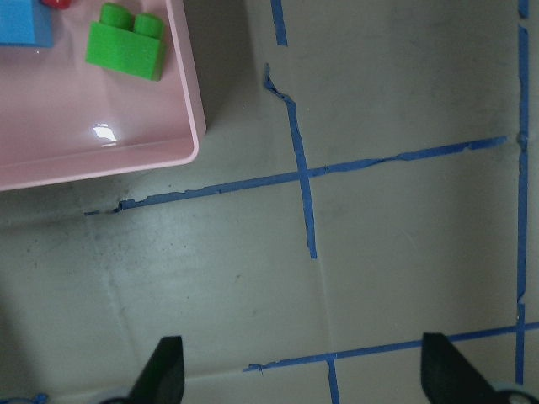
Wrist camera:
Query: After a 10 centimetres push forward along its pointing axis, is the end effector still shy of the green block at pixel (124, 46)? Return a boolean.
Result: True
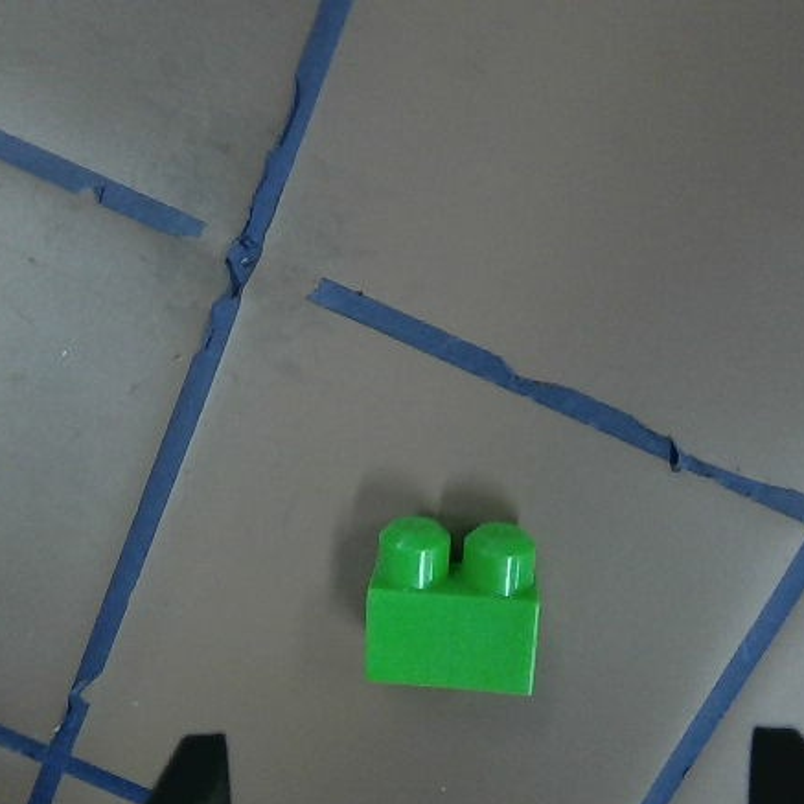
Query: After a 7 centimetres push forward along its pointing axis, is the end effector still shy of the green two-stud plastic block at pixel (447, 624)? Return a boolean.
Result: True
